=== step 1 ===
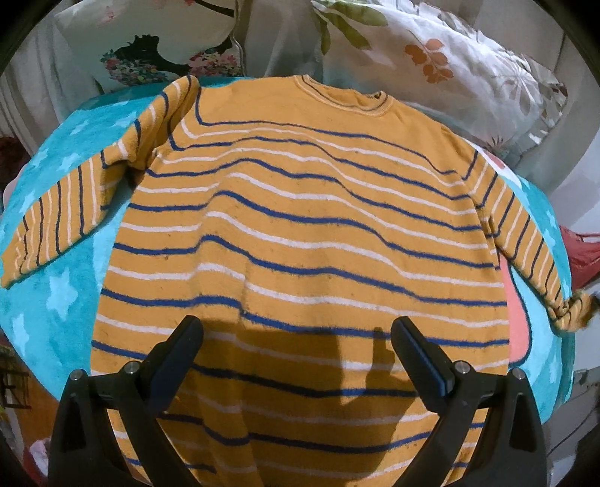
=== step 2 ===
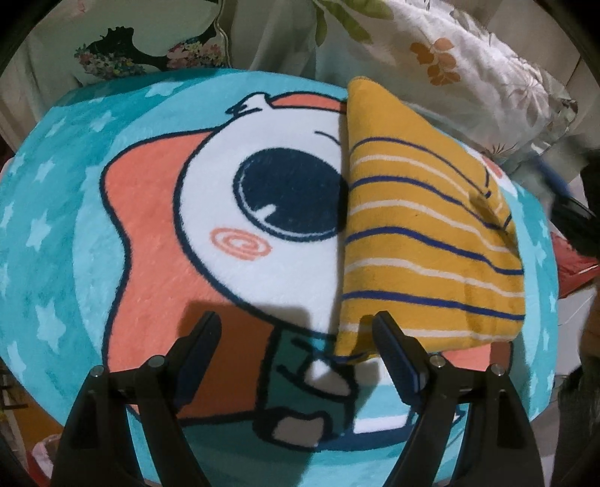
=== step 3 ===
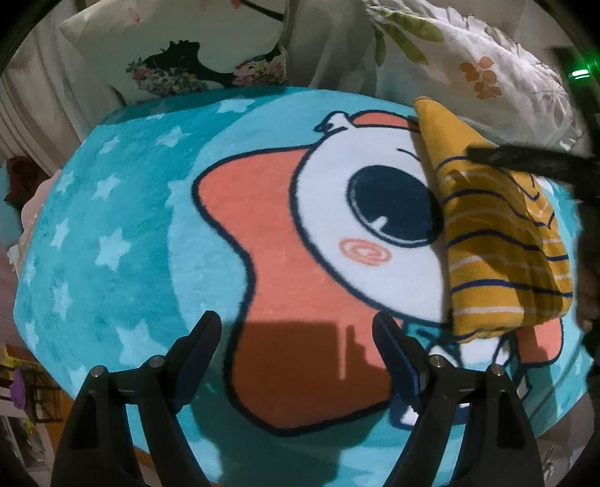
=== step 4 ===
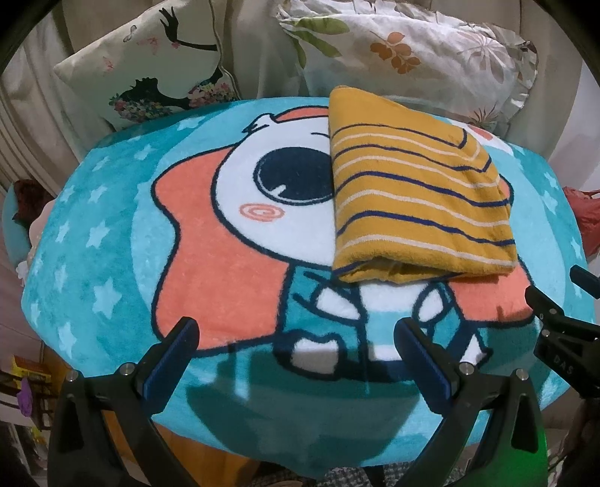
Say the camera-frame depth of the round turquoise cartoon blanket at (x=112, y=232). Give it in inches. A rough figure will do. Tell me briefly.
I'd say 10 inches.

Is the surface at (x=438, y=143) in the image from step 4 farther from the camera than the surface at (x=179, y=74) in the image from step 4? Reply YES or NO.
NO

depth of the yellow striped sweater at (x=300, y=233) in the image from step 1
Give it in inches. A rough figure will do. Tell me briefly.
Approximately 7 inches.

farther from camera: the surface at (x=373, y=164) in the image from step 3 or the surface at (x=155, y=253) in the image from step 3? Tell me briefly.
It's the surface at (x=373, y=164) in the image from step 3.

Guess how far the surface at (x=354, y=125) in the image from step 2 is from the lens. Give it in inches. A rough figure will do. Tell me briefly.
About 7 inches from the camera.

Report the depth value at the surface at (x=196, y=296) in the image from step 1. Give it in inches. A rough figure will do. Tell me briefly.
5 inches, roughly.

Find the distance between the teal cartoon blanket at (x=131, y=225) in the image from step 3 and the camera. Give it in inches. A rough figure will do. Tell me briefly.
Approximately 8 inches.

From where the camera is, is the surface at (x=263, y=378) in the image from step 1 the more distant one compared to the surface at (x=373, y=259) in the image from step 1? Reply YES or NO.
NO

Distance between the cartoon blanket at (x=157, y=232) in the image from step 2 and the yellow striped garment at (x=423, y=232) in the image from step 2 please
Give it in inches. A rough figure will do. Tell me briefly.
Approximately 8 inches.

